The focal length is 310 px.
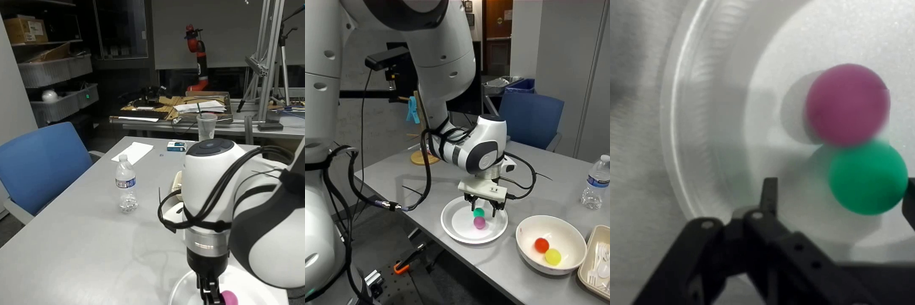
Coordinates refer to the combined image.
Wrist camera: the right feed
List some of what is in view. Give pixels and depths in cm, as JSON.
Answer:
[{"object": "pink ball", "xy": [848, 104], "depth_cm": 13.7}, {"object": "green ball", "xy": [869, 182], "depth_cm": 15.0}]

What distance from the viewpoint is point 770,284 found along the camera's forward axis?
102 millimetres

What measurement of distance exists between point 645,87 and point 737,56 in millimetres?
52

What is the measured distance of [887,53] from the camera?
16.2 centimetres

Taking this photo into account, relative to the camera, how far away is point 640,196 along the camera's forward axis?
0.613 feet

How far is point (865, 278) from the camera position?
0.088m

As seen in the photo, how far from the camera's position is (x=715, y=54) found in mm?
148

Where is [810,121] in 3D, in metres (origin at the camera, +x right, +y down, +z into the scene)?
(0.025, -0.016, 0.156)

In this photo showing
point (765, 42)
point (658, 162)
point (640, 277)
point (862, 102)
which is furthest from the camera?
point (640, 277)

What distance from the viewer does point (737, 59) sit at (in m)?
0.155

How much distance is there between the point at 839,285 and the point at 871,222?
12.8 centimetres

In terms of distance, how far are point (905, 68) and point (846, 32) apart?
3.9 cm

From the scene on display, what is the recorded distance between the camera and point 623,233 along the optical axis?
0.637ft

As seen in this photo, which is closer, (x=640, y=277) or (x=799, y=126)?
(x=799, y=126)

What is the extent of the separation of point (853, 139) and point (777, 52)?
5.9 centimetres

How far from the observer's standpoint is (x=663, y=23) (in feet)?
0.517

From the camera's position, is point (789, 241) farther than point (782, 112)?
No

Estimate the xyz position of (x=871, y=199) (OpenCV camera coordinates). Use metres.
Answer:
(0.054, 0.023, 0.152)
